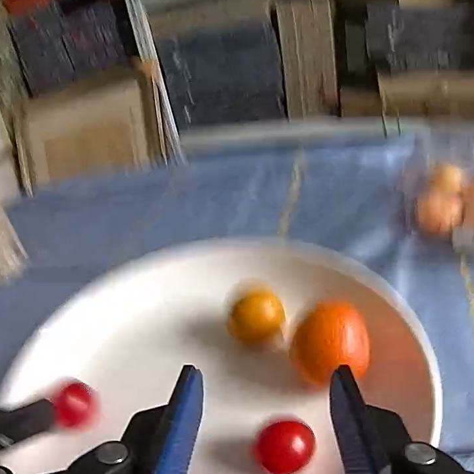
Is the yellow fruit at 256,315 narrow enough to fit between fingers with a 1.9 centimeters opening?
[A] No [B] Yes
A
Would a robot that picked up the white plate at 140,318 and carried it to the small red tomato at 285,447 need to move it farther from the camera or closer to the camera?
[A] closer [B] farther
A
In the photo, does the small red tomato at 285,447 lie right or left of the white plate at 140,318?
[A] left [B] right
B
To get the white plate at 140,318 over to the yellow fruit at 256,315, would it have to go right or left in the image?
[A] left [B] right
B
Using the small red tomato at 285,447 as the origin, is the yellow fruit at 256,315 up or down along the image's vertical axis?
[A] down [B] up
B
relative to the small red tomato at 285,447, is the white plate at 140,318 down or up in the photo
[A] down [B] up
B
